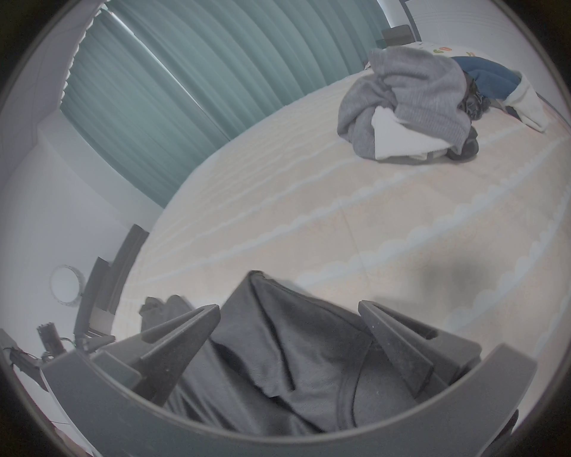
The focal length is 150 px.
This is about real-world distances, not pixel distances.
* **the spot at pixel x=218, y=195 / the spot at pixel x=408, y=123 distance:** 44 cm
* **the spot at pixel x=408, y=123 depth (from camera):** 12 cm
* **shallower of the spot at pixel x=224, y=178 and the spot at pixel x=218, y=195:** The spot at pixel x=218, y=195
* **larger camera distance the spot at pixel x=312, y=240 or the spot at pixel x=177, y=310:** The spot at pixel x=177, y=310
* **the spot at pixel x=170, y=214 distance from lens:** 69 cm
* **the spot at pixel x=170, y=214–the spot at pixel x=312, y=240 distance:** 82 cm
